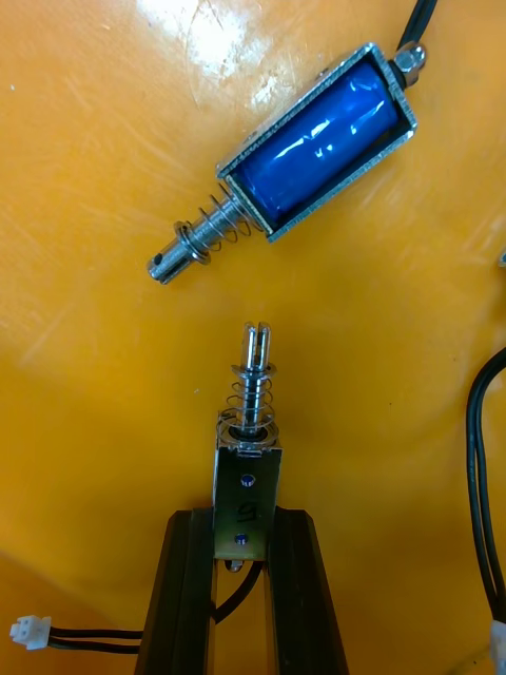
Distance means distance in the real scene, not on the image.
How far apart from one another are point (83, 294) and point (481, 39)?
90 mm

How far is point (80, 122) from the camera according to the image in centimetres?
7.8

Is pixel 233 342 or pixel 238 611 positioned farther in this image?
pixel 238 611

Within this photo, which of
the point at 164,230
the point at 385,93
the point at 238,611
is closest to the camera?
the point at 385,93

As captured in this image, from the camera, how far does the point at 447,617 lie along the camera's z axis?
116 mm

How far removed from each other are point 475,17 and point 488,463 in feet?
0.309

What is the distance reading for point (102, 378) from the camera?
0.094 m

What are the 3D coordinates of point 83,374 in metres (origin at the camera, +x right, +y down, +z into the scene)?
(-0.036, 0.011, 0.094)

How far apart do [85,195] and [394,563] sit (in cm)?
11.9

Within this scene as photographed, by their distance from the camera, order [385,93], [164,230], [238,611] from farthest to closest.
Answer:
[238,611] > [164,230] > [385,93]

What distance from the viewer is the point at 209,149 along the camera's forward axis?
0.260ft

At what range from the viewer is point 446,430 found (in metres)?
0.098

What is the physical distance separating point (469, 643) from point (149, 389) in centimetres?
12.0

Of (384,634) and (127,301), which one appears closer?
(127,301)

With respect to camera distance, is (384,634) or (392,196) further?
(384,634)

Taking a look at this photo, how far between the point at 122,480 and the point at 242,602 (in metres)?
0.051

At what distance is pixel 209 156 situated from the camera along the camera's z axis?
0.080 meters

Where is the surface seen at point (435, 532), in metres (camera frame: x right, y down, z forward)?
(0.050, 0.054, 0.107)

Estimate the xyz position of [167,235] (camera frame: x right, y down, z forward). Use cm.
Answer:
(-1.5, -1.9, 8.4)

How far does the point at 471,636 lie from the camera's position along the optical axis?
0.389 ft

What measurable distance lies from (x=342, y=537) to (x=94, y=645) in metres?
0.075

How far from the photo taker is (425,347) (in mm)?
91

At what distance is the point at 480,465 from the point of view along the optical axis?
9.6 cm
